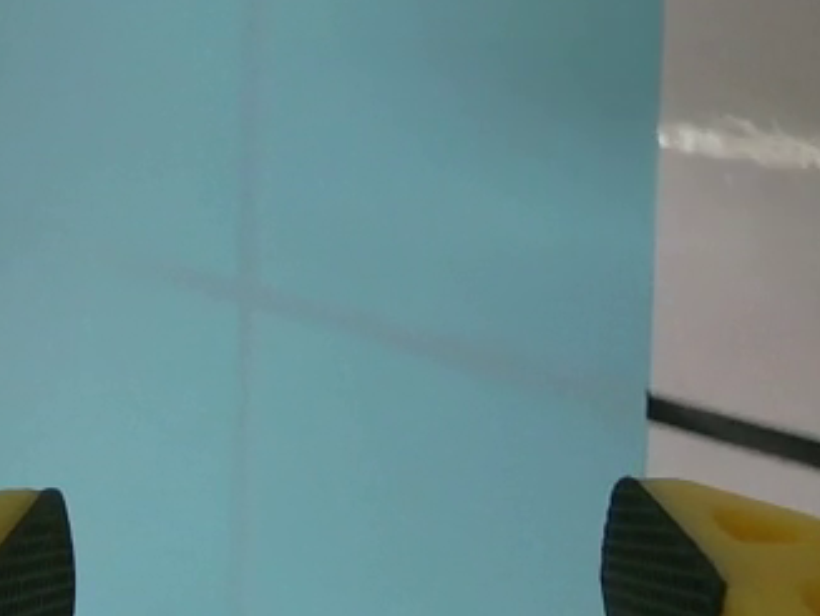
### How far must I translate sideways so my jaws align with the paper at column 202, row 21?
2.3 cm to the left.

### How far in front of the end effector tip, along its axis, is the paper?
10.6 cm.

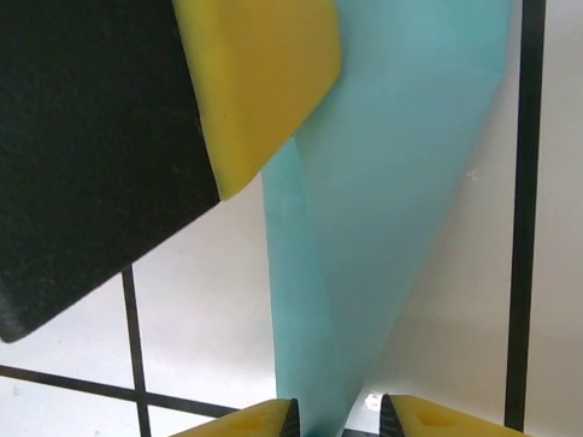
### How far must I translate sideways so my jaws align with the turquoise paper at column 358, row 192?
0.4 cm to the right.

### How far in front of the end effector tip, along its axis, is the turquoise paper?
2.7 cm.

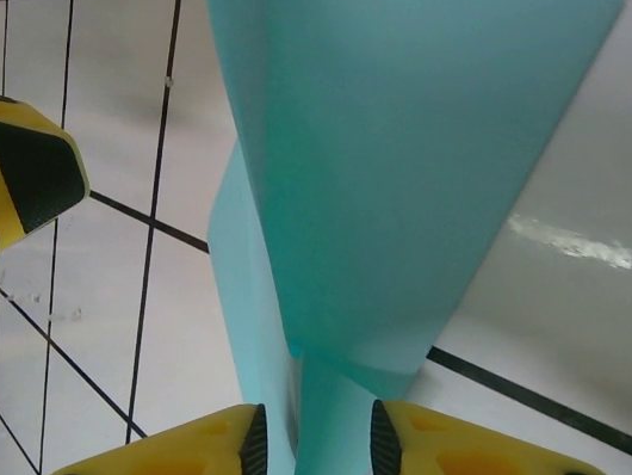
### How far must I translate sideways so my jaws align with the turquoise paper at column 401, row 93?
2.1 cm to the right.

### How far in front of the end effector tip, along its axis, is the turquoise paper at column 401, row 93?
5.7 cm.

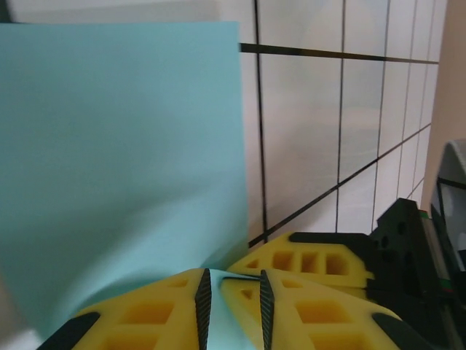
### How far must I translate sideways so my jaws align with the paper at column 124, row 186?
3.8 cm to the left.

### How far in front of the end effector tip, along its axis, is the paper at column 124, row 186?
1.8 cm.

